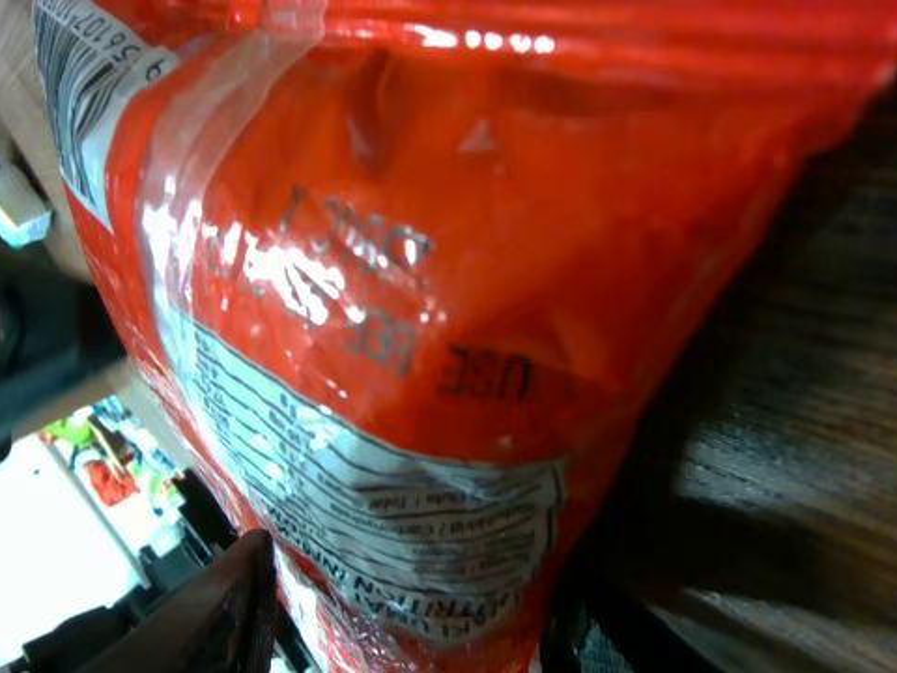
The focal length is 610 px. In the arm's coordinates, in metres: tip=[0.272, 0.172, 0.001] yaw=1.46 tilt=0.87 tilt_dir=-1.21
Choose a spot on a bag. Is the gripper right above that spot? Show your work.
Bag: pixel (425, 199)
Going straight down, the gripper lands at: (480, 492)
Gap right in the image ≈ 0.001 m
Gap up in the image ≈ 0.064 m
Image right, in the arm's axes = (cos(yaw), sin(yaw)) = (cos(1.46), sin(1.46)) = (0.111, 0.994)
Image up, in the arm's axes = (-sin(yaw), cos(yaw)) = (-0.994, 0.111)
Move = gap right × image right + gap up × image up = 0.001 × (0.111, 0.994) + 0.064 × (-0.994, 0.111) = (-0.064, 0.008) m
Goal = tip + move = (0.272, 0.172) + (-0.064, 0.008) = (0.208, 0.180) m
Distance to move = √((-0.064)² + 0.008²) = 0.064 m
Lined up (within 0.02 m)? 0.064 ≥ 0.02, so no
